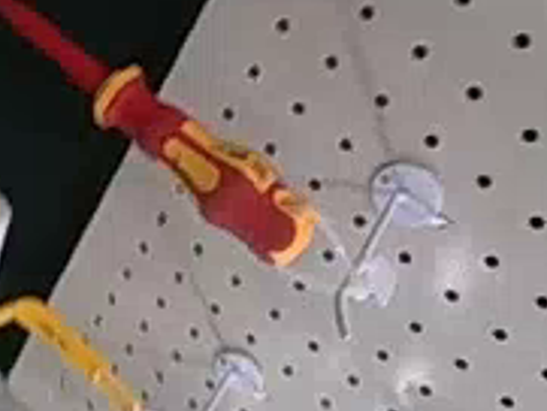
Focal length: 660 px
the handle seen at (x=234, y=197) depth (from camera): 23.6 centimeters
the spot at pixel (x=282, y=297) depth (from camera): 36.8 centimeters
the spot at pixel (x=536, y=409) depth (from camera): 33.5 centimeters
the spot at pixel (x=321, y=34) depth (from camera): 29.4 centimeters
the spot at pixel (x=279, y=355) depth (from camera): 38.8 centimeters
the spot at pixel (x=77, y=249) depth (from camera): 42.5 centimeters
